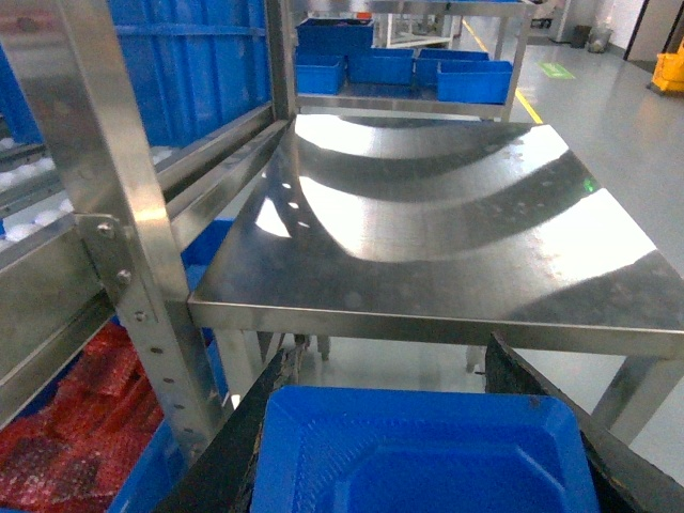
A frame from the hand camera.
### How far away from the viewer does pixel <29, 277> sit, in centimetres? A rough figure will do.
Pixel <29, 277> sits about 31 centimetres away.

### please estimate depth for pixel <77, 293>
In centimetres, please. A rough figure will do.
Somewhere near 35 centimetres.

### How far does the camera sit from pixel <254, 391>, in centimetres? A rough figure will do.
Around 8 centimetres.

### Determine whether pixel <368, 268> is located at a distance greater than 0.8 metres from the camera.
No

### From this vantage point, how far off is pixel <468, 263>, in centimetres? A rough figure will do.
Maybe 50 centimetres.

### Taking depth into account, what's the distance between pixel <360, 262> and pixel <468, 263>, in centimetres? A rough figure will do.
My estimate is 13 centimetres.

